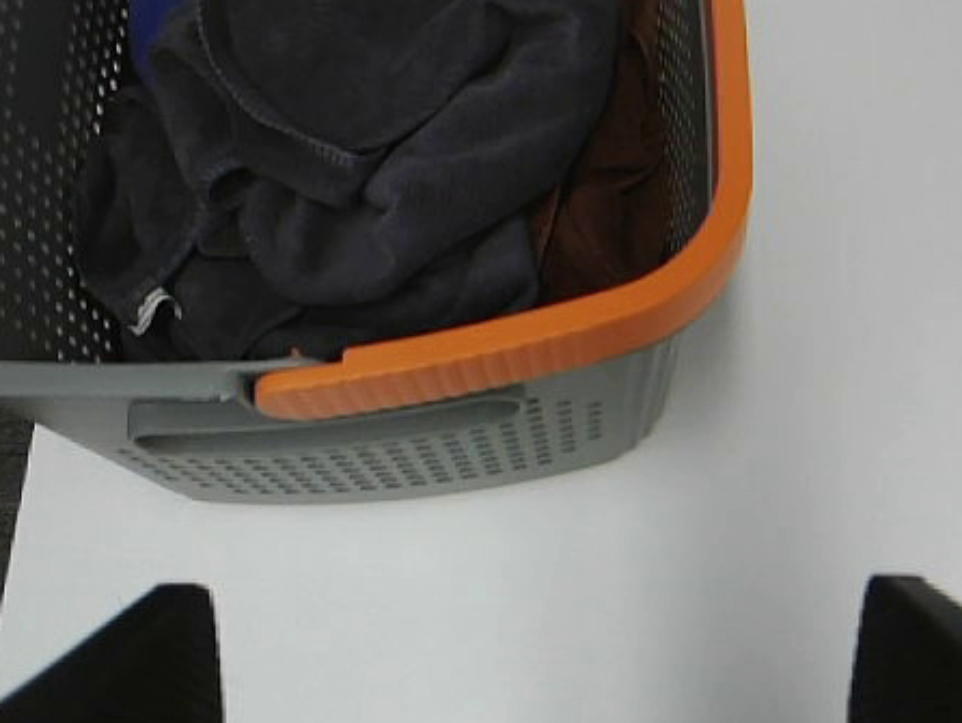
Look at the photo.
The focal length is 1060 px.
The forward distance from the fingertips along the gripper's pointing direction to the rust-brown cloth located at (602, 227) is 31.1 cm.
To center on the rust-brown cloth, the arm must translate right.
